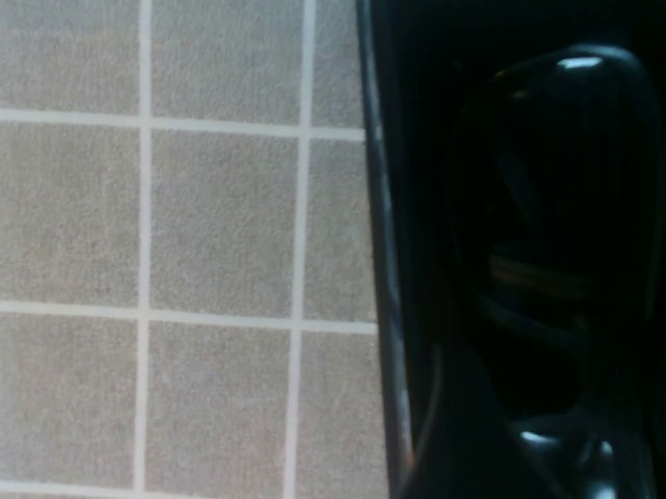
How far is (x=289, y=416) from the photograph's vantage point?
0.164m

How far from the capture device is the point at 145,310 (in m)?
0.163

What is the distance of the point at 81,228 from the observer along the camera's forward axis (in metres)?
0.161

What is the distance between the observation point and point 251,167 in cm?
15.7

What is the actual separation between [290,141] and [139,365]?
0.070 m

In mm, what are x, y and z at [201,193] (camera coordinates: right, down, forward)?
(-33, -17, 159)

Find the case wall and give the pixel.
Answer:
(381, 261)

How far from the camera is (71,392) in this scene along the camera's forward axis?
6.54 inches

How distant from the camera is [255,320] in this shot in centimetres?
16.2

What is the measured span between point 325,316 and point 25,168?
0.084 meters

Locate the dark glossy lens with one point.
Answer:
(552, 187)

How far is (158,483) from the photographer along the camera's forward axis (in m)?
0.167

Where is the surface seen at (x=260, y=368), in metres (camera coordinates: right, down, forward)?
(-0.018, 0.027, 0.163)

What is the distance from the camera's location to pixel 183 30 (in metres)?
0.155

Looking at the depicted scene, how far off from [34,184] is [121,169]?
0.88 inches

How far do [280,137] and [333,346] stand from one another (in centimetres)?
5.4
